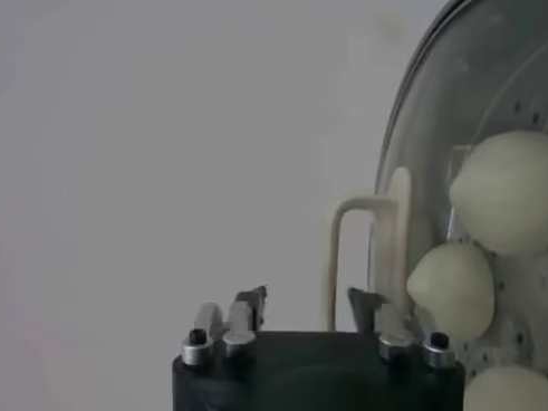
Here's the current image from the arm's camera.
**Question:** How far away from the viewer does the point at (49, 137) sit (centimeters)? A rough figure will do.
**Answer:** The point at (49, 137) sits about 61 cm away.

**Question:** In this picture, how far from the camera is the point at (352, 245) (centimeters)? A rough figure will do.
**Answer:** The point at (352, 245) sits about 56 cm away.

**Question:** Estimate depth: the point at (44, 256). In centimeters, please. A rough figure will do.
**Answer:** I'd say 59 cm.

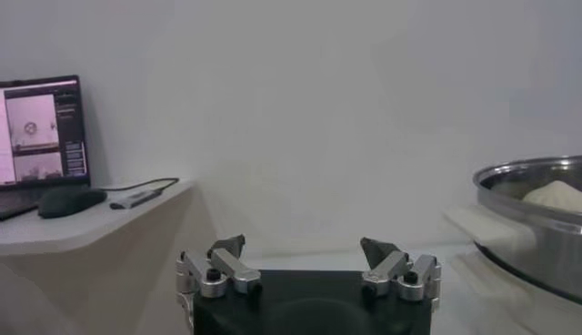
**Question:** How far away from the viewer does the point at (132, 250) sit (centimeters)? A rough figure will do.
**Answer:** The point at (132, 250) sits about 74 cm away.

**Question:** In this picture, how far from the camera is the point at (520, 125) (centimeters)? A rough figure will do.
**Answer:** The point at (520, 125) sits about 61 cm away.

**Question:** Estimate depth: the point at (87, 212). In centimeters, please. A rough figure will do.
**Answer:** I'd say 48 cm.

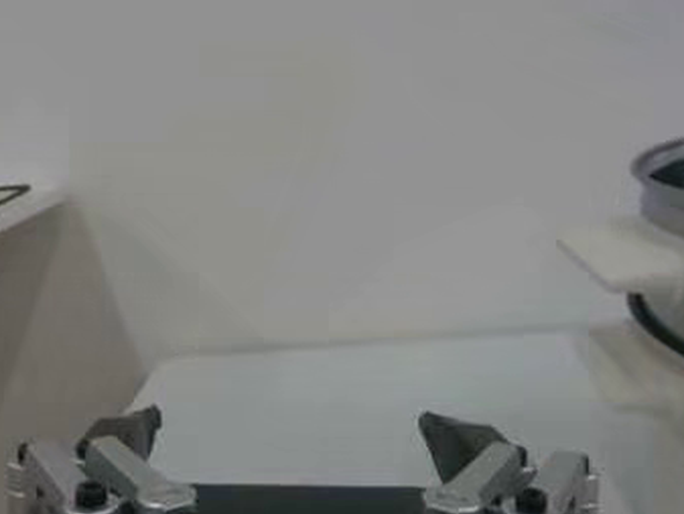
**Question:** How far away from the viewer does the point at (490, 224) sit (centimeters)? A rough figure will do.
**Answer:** The point at (490, 224) sits about 69 cm away.

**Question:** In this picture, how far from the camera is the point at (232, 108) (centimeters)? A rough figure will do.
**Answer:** The point at (232, 108) sits about 67 cm away.

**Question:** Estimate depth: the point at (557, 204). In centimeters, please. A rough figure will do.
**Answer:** I'd say 68 cm.

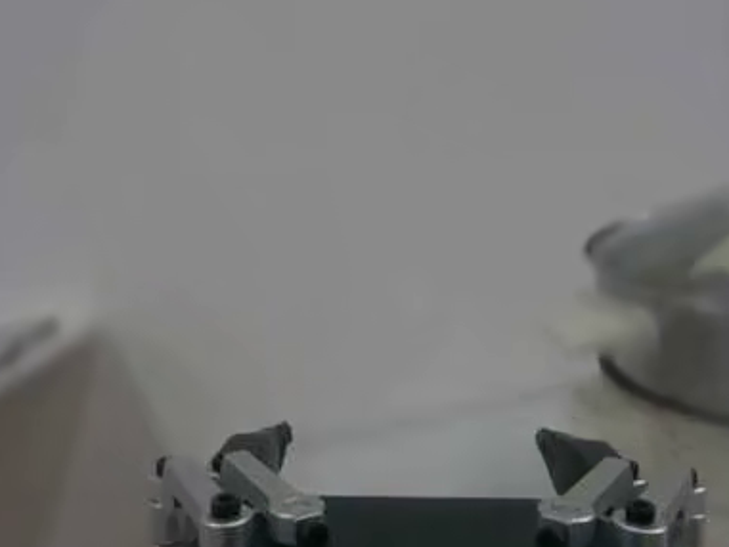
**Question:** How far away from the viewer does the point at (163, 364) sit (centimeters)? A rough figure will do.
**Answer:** The point at (163, 364) sits about 73 cm away.

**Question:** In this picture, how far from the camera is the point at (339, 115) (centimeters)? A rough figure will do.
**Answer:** The point at (339, 115) sits about 68 cm away.

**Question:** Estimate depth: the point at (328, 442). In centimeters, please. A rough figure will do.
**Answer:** I'd say 73 cm.

